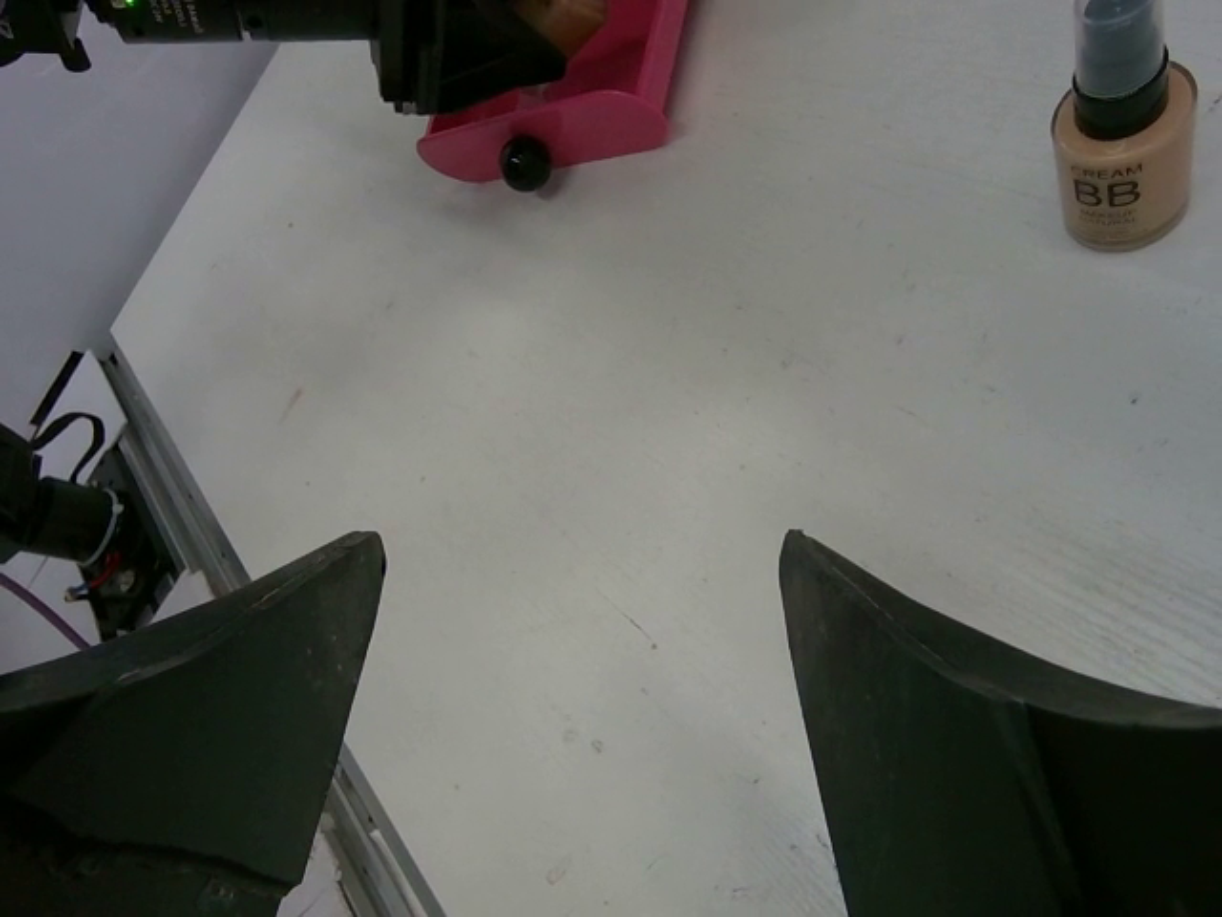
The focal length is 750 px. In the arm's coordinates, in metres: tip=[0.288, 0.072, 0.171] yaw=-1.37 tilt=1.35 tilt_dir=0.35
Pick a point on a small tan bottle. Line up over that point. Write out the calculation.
Small tan bottle: at (1127, 123)
Going straight down, the gripper lands at: (827, 666)
Error right in the picture ~ 0.124 m
Error up in the picture ~ 0.134 m
Picture right, in the arm's axes = (cos(yaw), sin(yaw)) = (cos(-1.37), sin(-1.37)) = (0.199, -0.980)
Picture up, in the arm's axes = (-sin(yaw), cos(yaw)) = (0.980, 0.199)
Move = error right * picture right + error up * picture up = 0.124 * (0.199, -0.980) + 0.134 * (0.980, 0.199) = (0.156, -0.095) m
New position = tip + move = (0.288, 0.072) + (0.156, -0.095) = (0.444, -0.023) m
Length of the move = sqrt(0.156**2 + (-0.095)**2) = 0.183 m
Already lined up (within 0.02 m)? 0.183 >= 0.02, so no
